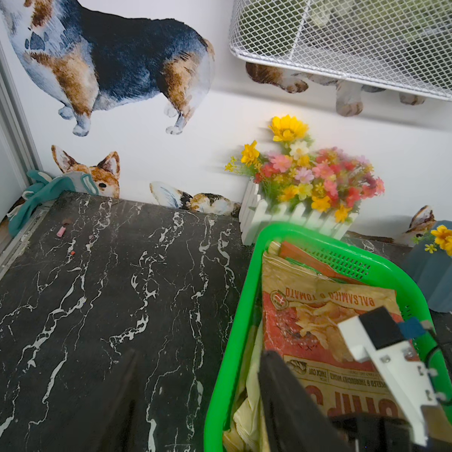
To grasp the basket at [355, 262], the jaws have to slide right.
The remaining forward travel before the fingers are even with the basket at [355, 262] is 303 mm.
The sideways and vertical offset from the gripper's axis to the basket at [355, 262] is 268 mm to the right and 174 mm down.
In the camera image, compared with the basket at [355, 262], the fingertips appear lower.
